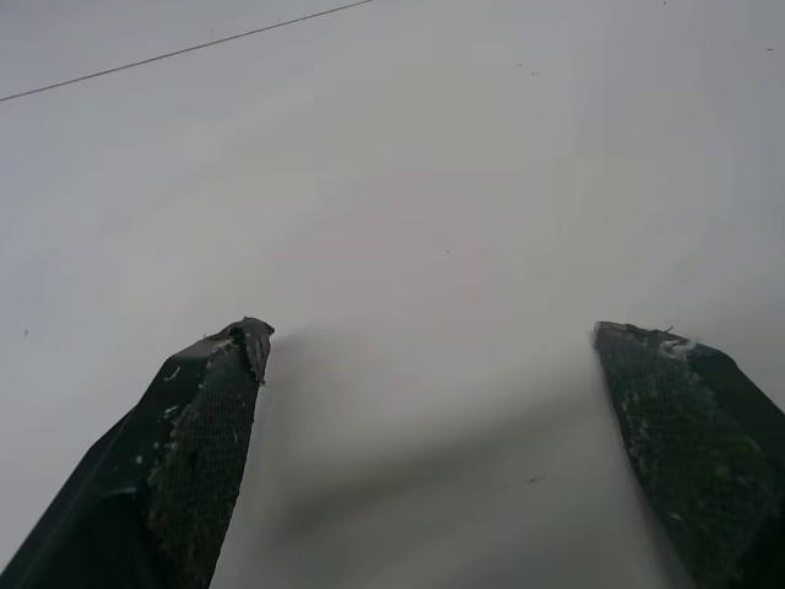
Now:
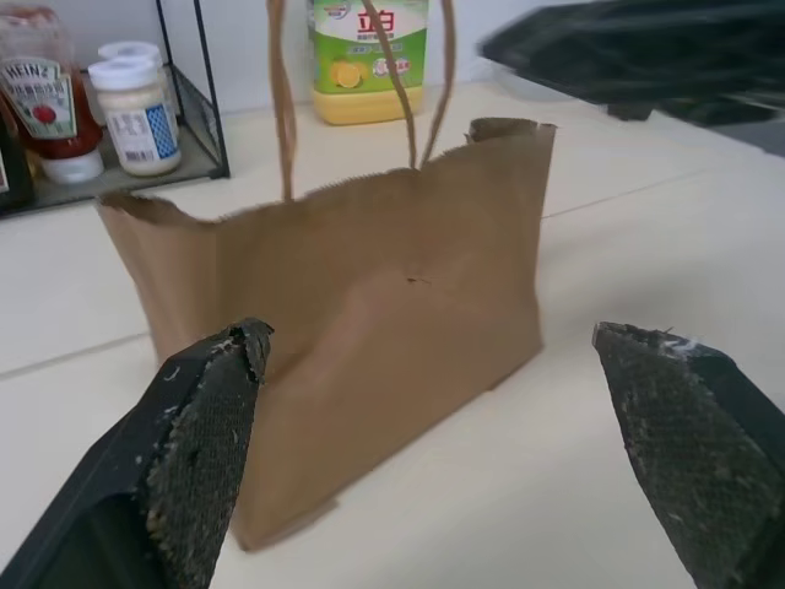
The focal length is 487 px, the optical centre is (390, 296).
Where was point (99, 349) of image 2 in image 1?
out of view
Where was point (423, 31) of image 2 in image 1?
out of view
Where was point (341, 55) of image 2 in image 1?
out of view
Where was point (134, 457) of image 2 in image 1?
on the gripper
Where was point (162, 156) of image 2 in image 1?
out of view
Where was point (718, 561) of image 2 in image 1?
on the gripper
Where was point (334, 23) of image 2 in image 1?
out of view
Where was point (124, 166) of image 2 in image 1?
out of view
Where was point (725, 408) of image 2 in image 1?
on the gripper
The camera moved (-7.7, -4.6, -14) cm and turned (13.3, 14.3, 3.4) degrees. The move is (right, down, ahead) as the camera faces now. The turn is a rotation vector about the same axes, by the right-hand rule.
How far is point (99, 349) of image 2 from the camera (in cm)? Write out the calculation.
Match in image 1: out of view, so can't triangulate
Estimated depth ≈ 30.0 cm
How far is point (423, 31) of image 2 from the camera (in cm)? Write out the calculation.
Match in image 1: out of view, so can't triangulate
Estimated depth ≈ 57.6 cm
